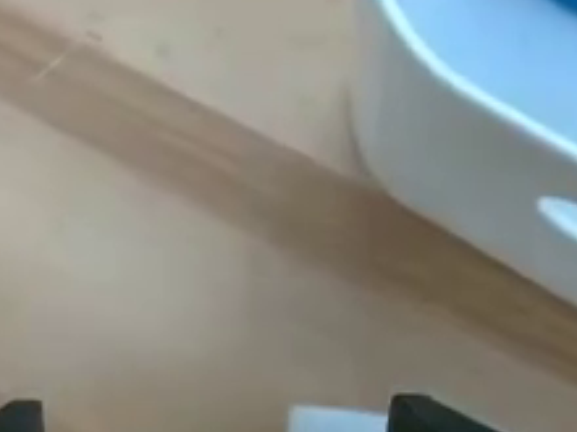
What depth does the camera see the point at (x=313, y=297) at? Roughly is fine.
It's roughly 177 mm from the lens.
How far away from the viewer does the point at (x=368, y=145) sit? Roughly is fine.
Maybe 173 mm.
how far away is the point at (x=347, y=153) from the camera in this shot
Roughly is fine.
It's about 182 mm away.
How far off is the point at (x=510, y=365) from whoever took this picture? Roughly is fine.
About 177 mm from the camera.
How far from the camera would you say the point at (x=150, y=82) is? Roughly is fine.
183 mm or so.
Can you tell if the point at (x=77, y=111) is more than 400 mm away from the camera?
No
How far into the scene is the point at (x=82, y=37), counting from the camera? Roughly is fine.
Close to 184 mm.
